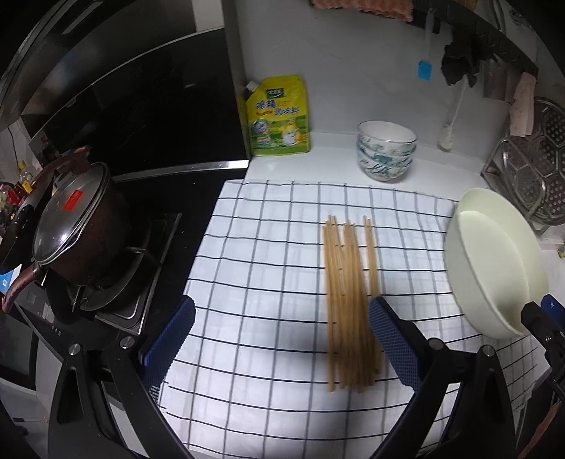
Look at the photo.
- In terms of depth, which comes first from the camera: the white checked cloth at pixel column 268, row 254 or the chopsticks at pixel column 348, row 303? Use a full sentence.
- Weighing the white checked cloth at pixel column 268, row 254 against the chopsticks at pixel column 348, row 303 for camera distance, the nearer is the chopsticks.
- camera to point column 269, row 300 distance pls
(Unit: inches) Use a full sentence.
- From the lens, point column 269, row 300 is about 10.8 in away.
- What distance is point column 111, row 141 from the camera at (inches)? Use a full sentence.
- Judging by eye, point column 111, row 141 is 14.6 in from the camera.
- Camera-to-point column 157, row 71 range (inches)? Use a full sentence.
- Along the camera's viewing axis, point column 157, row 71 is 10.0 in out.
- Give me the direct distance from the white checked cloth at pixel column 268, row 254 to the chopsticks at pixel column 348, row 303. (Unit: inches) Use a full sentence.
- The vector from the white checked cloth at pixel column 268, row 254 to the chopsticks at pixel column 348, row 303 has a length of 5.2 in.
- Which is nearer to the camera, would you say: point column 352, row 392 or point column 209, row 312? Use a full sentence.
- Of point column 352, row 392 and point column 209, row 312, the lower depth value goes to point column 352, row 392.
